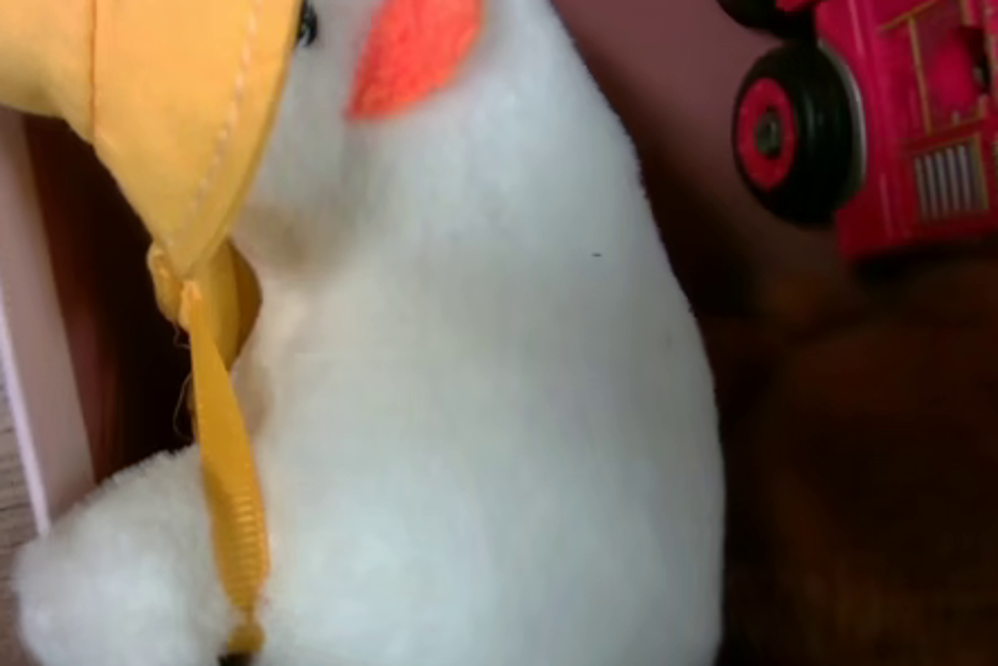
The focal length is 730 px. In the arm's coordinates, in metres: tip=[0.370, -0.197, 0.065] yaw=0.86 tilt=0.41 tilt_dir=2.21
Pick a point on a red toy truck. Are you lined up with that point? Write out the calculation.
Red toy truck: at (949, 113)
Spot straight below the gripper: (436, 622)
Offset right in the image ≈ 0.080 m
Offset up in the image ≈ 0.073 m
Image right, in the arm's axes = (cos(yaw), sin(yaw)) = (cos(0.86), sin(0.86)) = (0.652, 0.758)
Image up, in the arm's axes = (-sin(yaw), cos(yaw)) = (-0.758, 0.652)
Move = offset right * image right + offset up * image up = 0.080 * (0.652, 0.758) + 0.073 * (-0.758, 0.652) = (-0.003, 0.108) m
Goal = tip + move = (0.370, -0.197) + (-0.003, 0.108) = (0.367, -0.089) m
Distance to move = sqrt((-0.003)^2 + 0.108^2) = 0.108 m
Lined up (within 0.02 m)? 0.108 >= 0.02, so no
